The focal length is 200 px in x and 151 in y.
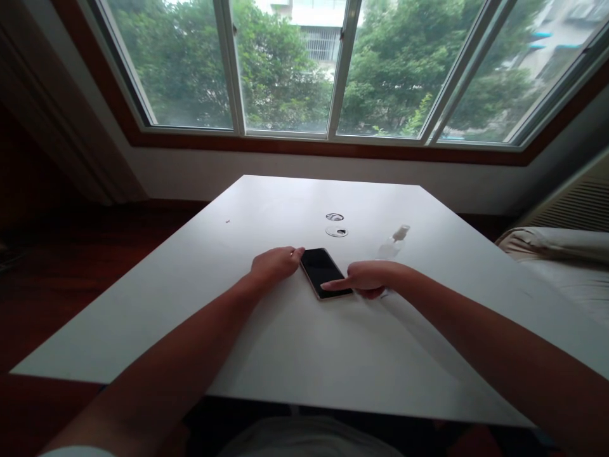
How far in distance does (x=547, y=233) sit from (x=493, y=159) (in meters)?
1.339

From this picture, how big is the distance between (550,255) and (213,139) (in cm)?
265.7

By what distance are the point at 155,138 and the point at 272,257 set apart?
6.407 feet

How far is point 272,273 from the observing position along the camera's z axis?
339 mm

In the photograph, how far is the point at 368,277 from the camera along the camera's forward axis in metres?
0.332

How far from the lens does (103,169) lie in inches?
67.82

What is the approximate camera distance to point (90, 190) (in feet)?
6.398

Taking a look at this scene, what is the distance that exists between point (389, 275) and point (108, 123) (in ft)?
7.366

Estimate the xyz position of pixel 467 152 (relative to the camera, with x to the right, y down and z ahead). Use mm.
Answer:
(1583, -972, 1954)

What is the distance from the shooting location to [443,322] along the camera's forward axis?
10.43 inches

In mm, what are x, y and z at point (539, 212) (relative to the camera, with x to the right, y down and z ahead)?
(2264, -208, 1958)

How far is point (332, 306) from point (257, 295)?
0.145 meters

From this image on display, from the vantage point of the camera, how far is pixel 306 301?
37.2 centimetres

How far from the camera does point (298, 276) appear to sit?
16.48 inches

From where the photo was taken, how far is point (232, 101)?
1.325 m

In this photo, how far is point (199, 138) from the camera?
1.736 metres

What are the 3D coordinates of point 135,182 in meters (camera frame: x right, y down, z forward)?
(-1.715, -0.614, 1.954)
